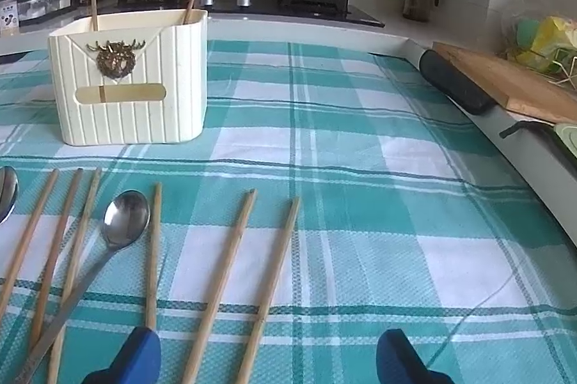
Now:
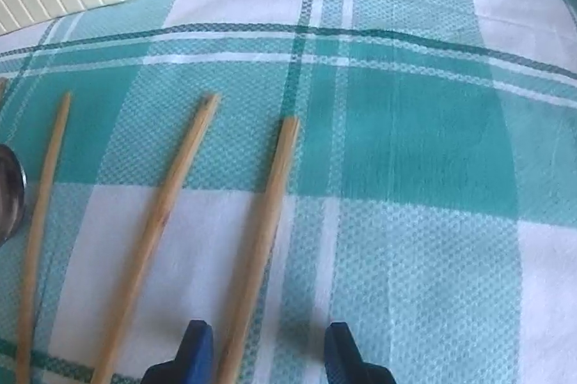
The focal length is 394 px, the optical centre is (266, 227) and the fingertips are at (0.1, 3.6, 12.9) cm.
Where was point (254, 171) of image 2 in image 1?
[280, 221]
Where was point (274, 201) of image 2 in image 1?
[290, 231]
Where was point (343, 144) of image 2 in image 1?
[323, 211]
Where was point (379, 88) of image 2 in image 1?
[336, 190]
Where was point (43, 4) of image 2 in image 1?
[122, 131]
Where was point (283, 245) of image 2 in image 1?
[303, 247]
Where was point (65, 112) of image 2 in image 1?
[160, 191]
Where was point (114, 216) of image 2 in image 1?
[207, 238]
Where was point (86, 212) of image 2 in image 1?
[187, 236]
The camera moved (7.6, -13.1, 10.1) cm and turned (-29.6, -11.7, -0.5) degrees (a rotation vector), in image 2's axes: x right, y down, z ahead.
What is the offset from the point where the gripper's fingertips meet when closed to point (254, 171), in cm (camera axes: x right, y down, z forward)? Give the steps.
Same point in image 1: (280, 221)
Lens distortion: small
With the camera's turn undone = (280, 221) rotated by (29.6, 11.7, 0.5) degrees = (375, -9)
Parallax in y = -9 − 171 = -180 px
Pixels from centre = -9 − 227 = -236 px
Depth = (focal length × move down − pixels from centre × move ahead) / parallax = (394 × (-13.1) − (-236) × 10.1) / (-180) = (-5161.4 − (-2383.6)) / (-180) = -2777.8 / (-180) = 15.4 cm
Right of the camera = (x − centre x) × depth / focal length = (254 − 266) × 15.4 / 394 = -0.5 cm
Down from the camera = (y − centre y) × depth / focal length = (171 − 227) × 15.4 / 394 = -2.2 cm
From the fingertips = (right, down, depth) − fingertips = (-0.5, -2.2, 15.4) − (0.1, 3.6, 12.9) = (-0.6, -5.8, 2.5) cm
Between the fingers? no
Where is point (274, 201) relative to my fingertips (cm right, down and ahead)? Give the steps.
Same point in image 1: (290, 231)
Lens distortion: small
With the camera's turn undone = (290, 231) rotated by (29.6, 11.7, 0.5) degrees = (386, 4)
Parallax in y = 4 − 201 = -197 px
Pixels from centre = 4 − 227 = -223 px
Depth = (focal length × move down − pixels from centre × move ahead) / parallax = (394 × (-13.1) − (-223) × 10.1) / (-197) = (-5161.4 − (-2252.3)) / (-197) = -2909.1 / (-197) = 14.8 cm
Right of the camera = (x − centre x) × depth / focal length = (274 − 266) × 14.8 / 394 = 0.3 cm
Down from the camera = (y − centre y) × depth / focal length = (201 − 227) × 14.8 / 394 = -1.0 cm
From the fingertips = (right, down, depth) − fingertips = (0.3, -1.0, 14.8) − (0.1, 3.6, 12.9) = (0.2, -4.6, 1.9) cm
Between the fingers? no
